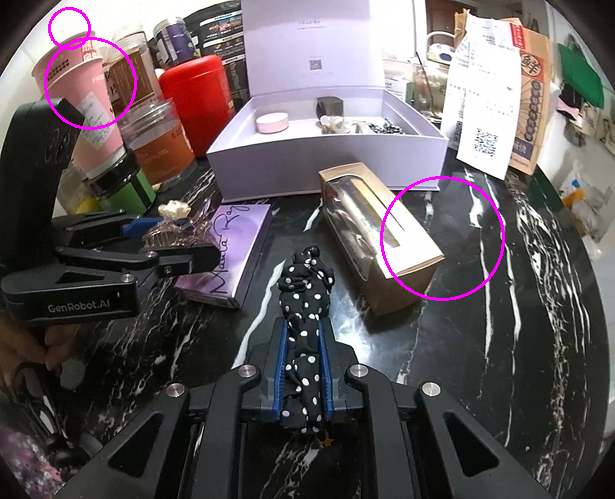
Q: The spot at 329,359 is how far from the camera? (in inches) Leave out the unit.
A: 3.4
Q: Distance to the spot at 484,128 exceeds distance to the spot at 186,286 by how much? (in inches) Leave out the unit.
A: 1.9
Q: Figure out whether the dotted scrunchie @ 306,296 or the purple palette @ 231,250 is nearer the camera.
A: dotted scrunchie
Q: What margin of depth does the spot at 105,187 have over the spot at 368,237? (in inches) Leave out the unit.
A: 2.3
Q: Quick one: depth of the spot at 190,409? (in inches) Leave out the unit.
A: 2.4
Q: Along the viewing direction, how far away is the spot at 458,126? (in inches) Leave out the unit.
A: 8.8
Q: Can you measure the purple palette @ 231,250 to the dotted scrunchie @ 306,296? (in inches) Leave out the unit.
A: 2.9
